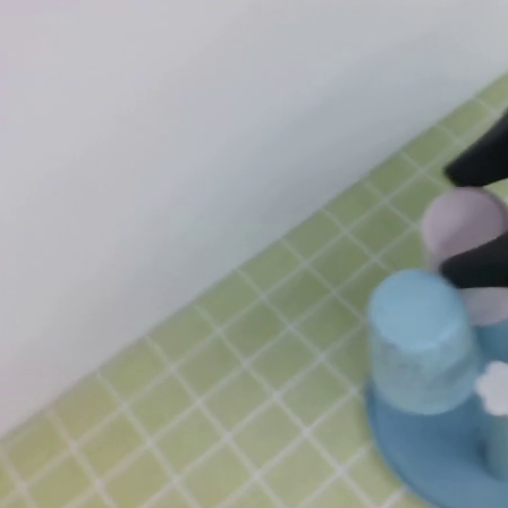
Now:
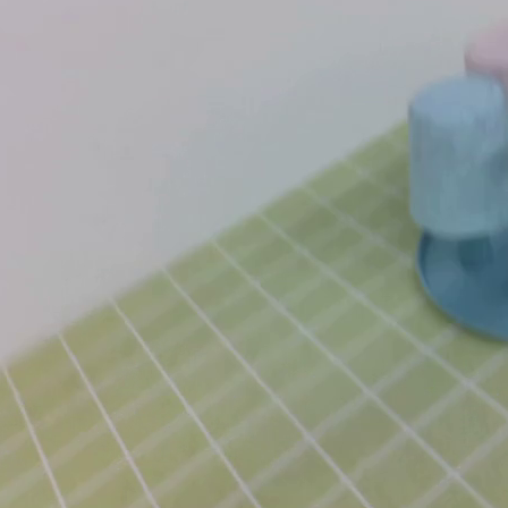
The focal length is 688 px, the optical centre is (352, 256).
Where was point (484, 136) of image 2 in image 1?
[444, 356]
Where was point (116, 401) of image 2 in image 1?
out of view
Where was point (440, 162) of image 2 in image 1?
[400, 369]
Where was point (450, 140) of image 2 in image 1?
[412, 358]
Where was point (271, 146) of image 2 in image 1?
[216, 244]
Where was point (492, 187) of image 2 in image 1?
[447, 386]
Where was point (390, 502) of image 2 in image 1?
out of view
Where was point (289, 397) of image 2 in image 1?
out of view
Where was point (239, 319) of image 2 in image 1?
[188, 448]
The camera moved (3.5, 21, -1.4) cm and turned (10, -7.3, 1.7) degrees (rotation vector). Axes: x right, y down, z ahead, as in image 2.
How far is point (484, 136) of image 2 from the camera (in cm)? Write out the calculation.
In image 1: (444, 356)
Lens distortion: small
With the camera's turn undone = (444, 356) rotated by (-10, 7.3, -1.7) degrees = (546, 483)
Disparity in y = 483 - 136 = 347 px
Pixels from centre = 483 - 256 = 227 px
Depth = (focal length * move down - pixels from centre * move ahead) / disparity = (688 * 21 - 227 * (-1.4)) / 347 = (14448 - (-317.8)) / 347 = 14765.8 / 347 = 42.6 cm
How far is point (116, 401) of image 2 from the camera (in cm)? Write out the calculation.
In image 1: out of view, so can't triangulate
Depth by eye ≈ 53.7 cm
